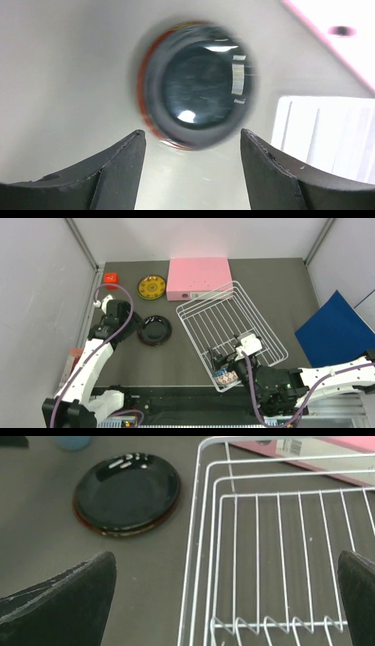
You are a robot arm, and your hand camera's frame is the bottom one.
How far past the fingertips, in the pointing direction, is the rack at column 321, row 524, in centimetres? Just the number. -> 23.8
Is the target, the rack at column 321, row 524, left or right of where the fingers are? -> right
